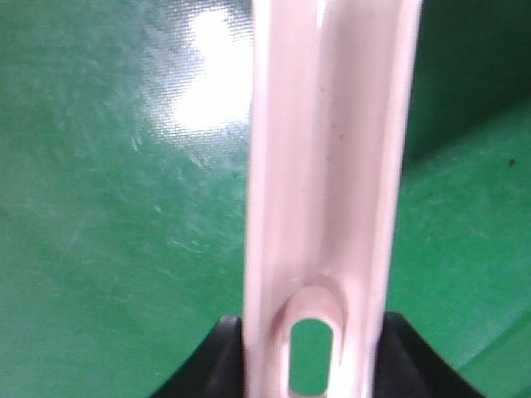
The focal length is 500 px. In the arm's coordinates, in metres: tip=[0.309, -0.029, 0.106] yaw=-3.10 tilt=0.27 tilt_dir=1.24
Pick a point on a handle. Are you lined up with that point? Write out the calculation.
Handle: pixel (322, 204)
Spot straight below the gripper: (312, 326)
Error right in the image ~ 0.000 m
Error up in the image ~ 0.029 m
Image right, in the arm's axes = (cos(yaw), sin(yaw)) = (cos(-3.10), sin(-3.10)) = (-0.999, -0.042)
Image up, in the arm's axes = (-sin(yaw), cos(yaw)) = (0.042, -0.999)
Move = error right * image right + error up * image up = 0.000 * (-0.999, -0.042) + 0.029 * (0.042, -0.999) = (0.001, -0.029) m
Goal = tip + move = (0.309, -0.029) + (0.001, -0.029) = (0.310, -0.058) m
Distance to move = sqrt(0.001**2 + (-0.029)**2) = 0.029 m
Lined up (within 0.02 m)? 0.029 >= 0.02, so no
